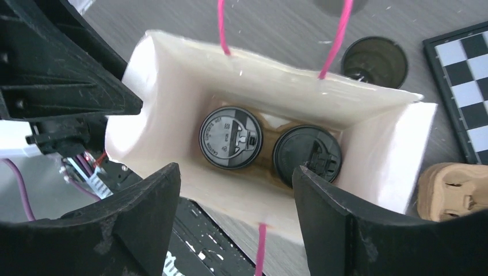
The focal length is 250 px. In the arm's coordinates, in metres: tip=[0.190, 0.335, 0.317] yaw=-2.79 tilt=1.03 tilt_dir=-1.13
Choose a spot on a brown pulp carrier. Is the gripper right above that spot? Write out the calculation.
Brown pulp carrier: pixel (454, 192)
Going straight down, the gripper lands at: (261, 175)
Gap right in the picture ≈ 0.287 m
Gap up in the picture ≈ -0.028 m
Picture right, in the arm's axes = (cos(yaw), sin(yaw)) = (cos(-2.79), sin(-2.79)) = (-0.939, -0.344)
Picture up, in the arm's axes = (-sin(yaw), cos(yaw)) = (0.344, -0.939)
Move = gap right · picture right + gap up · picture up = 0.287 · (-0.939, -0.344) + (-0.028) · (0.344, -0.939) = (-0.279, -0.072) m
New position = tip + move = (0.190, 0.335) + (-0.279, -0.072) = (-0.089, 0.263) m
Distance to move = √((-0.279)² + (-0.072)²) = 0.288 m
Lined up (within 0.02 m)? 0.288 ≥ 0.02, so no
